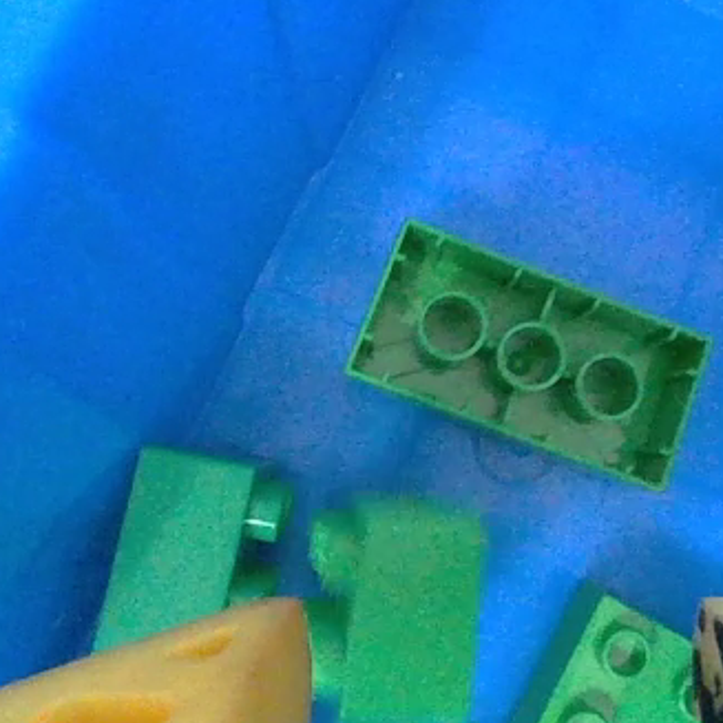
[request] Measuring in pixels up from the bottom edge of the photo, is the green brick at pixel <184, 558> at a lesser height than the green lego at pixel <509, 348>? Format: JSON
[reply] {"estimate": "yes"}
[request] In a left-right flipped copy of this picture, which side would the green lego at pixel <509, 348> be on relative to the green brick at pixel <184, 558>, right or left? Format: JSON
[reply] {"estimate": "left"}
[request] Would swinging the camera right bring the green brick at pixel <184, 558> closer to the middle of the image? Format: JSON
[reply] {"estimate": "no"}
